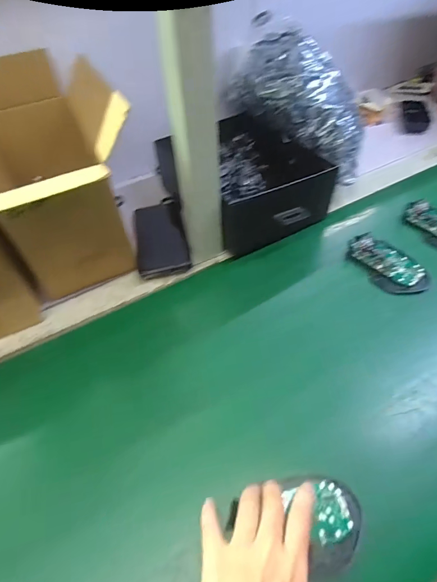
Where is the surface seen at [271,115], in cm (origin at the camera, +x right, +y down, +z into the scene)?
(8.9, -29.7, 59.1)

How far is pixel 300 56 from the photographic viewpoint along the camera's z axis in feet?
1.841

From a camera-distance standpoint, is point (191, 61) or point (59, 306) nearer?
point (191, 61)

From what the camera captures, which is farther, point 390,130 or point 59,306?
point 390,130

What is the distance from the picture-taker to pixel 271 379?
52.3 centimetres

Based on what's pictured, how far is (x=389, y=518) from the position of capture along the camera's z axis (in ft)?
1.360

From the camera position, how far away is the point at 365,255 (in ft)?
1.646

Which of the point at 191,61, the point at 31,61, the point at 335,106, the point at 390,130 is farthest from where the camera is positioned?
the point at 390,130

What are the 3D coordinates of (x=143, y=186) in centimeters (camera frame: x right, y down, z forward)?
(-14.2, -19.7, 66.2)

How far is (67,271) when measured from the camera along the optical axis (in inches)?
18.17

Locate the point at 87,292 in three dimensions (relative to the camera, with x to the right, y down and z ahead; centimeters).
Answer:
(-18.3, 0.2, 48.8)

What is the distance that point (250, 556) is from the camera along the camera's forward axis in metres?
0.247

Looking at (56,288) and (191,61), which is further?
(56,288)

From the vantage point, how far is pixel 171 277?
0.500m

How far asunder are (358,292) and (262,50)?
444 millimetres

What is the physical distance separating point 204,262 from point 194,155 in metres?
0.158

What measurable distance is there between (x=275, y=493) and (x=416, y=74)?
3.972 feet

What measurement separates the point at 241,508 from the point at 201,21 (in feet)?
1.354

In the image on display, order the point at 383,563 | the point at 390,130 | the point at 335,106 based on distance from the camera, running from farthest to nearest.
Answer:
the point at 390,130
the point at 335,106
the point at 383,563

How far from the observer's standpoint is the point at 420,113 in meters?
0.803

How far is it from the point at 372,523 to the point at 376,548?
0.081ft

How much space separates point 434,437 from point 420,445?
0.020 metres

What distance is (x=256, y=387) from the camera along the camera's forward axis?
1.732 feet
